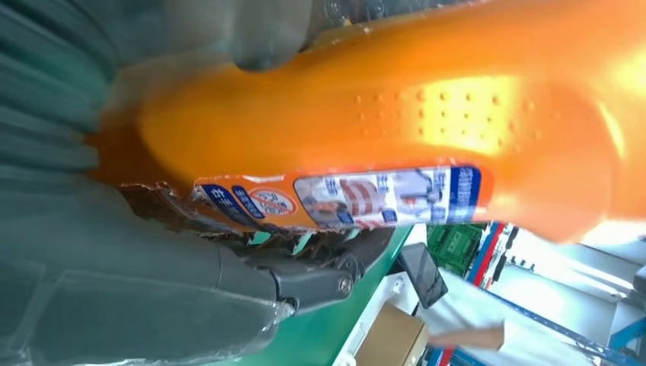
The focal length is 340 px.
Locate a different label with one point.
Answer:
[343,198]

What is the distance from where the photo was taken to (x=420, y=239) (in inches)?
42.98

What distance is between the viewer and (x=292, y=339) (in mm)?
584
